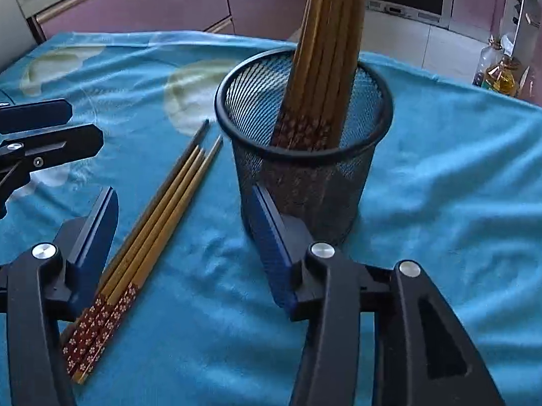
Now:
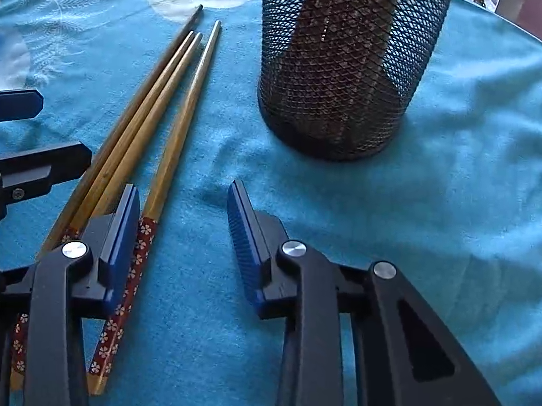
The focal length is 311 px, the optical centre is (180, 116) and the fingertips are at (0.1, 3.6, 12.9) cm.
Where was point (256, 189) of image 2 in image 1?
[230, 277]
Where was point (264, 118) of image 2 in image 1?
[243, 222]
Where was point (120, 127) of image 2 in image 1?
[139, 225]
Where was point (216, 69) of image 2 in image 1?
[213, 179]
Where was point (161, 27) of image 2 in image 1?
[174, 140]
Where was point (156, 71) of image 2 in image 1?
[167, 181]
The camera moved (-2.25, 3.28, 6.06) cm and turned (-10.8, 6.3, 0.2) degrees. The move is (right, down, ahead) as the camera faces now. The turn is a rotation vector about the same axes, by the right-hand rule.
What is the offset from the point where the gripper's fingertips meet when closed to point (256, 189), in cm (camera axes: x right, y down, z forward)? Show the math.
Match in image 1: (230, 277)
Lens distortion: large, but it has little effect on this depth
With the camera's turn undone = (230, 277) rotated by (10.8, -6.3, -0.2) degrees = (193, 207)
Shift in x = 193 − 256 = -63 px
Pixels from centre = 193 − 180 = 13 px
Depth = (focal length × move right − pixels from centre × move ahead) / shift = (311 × (-2.25) − 13 × 6.06) / (-63) = (-699.75 − 78.78) / (-63) = -778.53 / (-63) = 12.4 cm
Right of the camera = (x − centre x) × depth / focal length = (256 − 180) × 12.4 / 311 = 3.0 cm
Down from the camera = (y − centre y) × depth / focal length = (189 − 116) × 12.4 / 311 = 2.9 cm
Offset = (right, down, depth) − fingertips = (3.0, 2.9, 12.4) − (0.1, 3.6, 12.9) = (2.9, -0.7, -0.5) cm
Between the fingers? maybe
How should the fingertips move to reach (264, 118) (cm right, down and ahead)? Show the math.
Match in image 1: (243, 222)
Lens distortion: small
With the camera's turn undone = (243, 222) rotated by (10.8, -6.3, -0.2) degrees = (206, 159)
Shift in x = 206 − 264 = -58 px
Pixels from centre = 206 − 180 = 26 px
Depth = (focal length × move right − pixels from centre × move ahead) / shift = (311 × (-2.25) − 26 × 6.06) / (-58) = (-699.75 − 157.56) / (-58) = -857.31 / (-58) = 14.8 cm
Right of the camera = (x − centre x) × depth / focal length = (264 − 180) × 14.8 / 311 = 4.0 cm
Down from the camera = (y − centre y) × depth / focal length = (118 − 116) × 14.8 / 311 = 0.1 cm
Offset = (right, down, depth) − fingertips = (4.0, 0.1, 14.8) − (0.1, 3.6, 12.9) = (3.9, -3.5, 1.9) cm
Between the fingers? no
